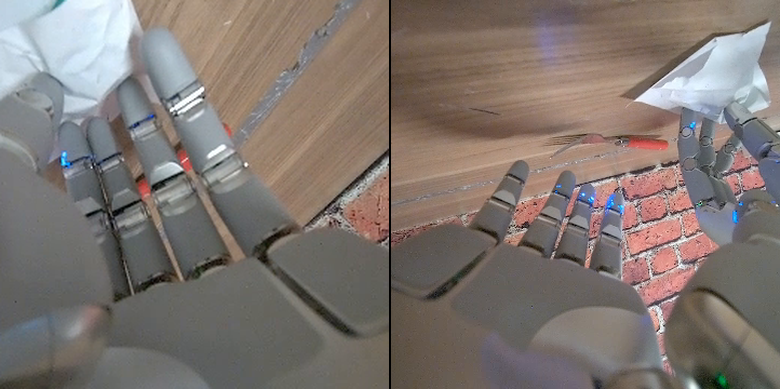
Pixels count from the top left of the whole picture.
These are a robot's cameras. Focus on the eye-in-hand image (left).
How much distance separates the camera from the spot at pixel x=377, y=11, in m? 0.242 m.
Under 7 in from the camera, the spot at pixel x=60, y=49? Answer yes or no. Yes.
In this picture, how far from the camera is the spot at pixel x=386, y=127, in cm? 37.0 cm.
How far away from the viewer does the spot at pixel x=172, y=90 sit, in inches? 4.4 in.
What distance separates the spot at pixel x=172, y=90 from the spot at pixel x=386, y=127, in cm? 31.7 cm.
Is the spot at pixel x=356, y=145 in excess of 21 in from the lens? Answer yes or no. No.
